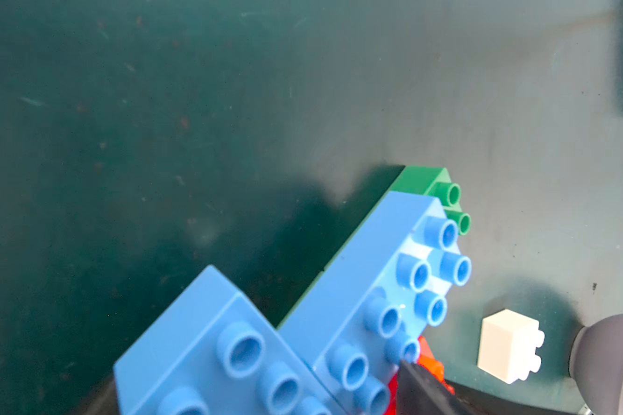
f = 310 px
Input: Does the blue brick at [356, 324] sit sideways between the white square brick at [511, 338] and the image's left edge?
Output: yes
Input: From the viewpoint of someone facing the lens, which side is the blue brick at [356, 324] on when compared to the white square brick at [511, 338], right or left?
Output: right
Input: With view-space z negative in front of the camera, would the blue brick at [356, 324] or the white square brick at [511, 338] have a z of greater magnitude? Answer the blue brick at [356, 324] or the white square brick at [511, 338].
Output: the white square brick
